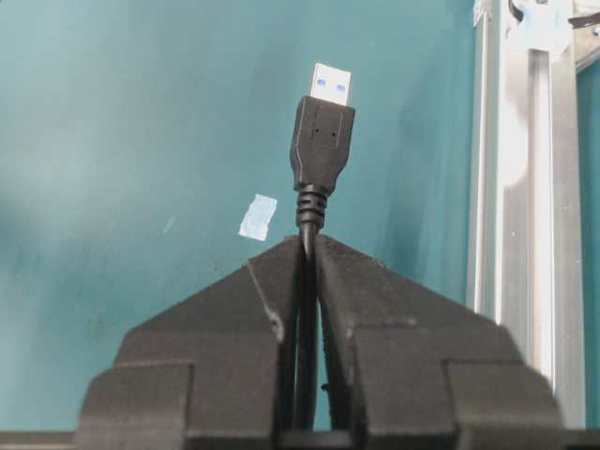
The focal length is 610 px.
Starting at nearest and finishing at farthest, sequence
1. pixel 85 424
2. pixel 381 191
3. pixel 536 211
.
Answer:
pixel 85 424
pixel 536 211
pixel 381 191

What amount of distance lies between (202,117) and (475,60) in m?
0.117

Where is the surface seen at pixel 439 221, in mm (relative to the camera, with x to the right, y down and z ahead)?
(55, -4, 233)

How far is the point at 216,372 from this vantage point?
72 mm

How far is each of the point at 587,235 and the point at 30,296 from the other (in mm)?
206

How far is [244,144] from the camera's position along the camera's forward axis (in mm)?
236

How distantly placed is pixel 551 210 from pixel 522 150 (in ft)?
0.077

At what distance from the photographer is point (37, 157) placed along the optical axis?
0.226 m

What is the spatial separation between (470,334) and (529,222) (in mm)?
143

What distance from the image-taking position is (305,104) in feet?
0.539

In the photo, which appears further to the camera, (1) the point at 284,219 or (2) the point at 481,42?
(2) the point at 481,42

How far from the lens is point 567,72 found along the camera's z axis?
0.738 feet

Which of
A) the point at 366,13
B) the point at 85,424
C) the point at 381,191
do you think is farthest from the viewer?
the point at 366,13

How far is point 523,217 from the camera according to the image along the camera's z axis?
206 mm

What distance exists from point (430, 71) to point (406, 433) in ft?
0.701

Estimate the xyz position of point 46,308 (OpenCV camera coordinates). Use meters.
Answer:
(-0.085, 0.026, 0.208)

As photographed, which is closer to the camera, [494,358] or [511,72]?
[494,358]

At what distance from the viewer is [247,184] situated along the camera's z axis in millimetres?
231

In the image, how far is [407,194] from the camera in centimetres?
23.5

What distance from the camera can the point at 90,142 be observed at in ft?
0.754

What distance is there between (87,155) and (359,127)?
4.15 inches

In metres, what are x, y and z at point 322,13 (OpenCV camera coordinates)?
(0.011, -0.094, 0.260)

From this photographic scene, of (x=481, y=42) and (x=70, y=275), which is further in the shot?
(x=481, y=42)
